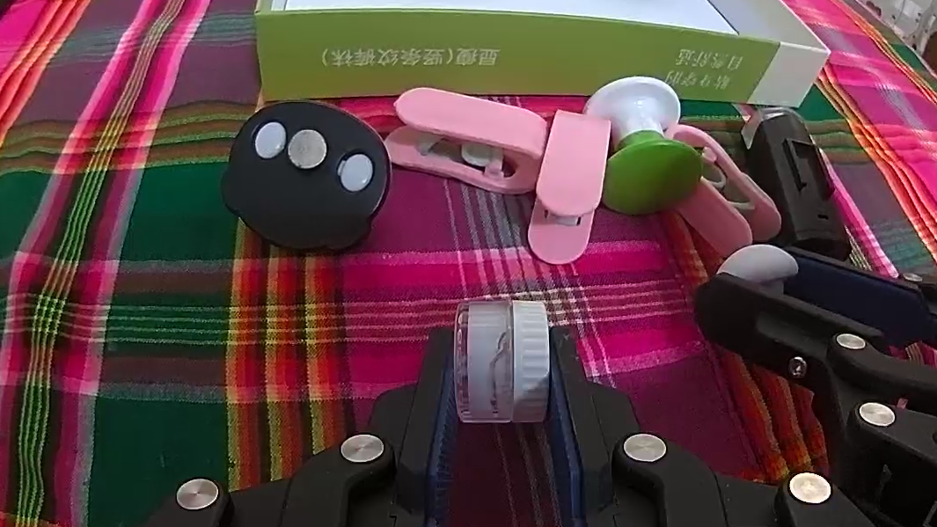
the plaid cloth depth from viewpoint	11.9 centimeters
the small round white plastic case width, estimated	2.0 centimeters
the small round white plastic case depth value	10.5 centimeters
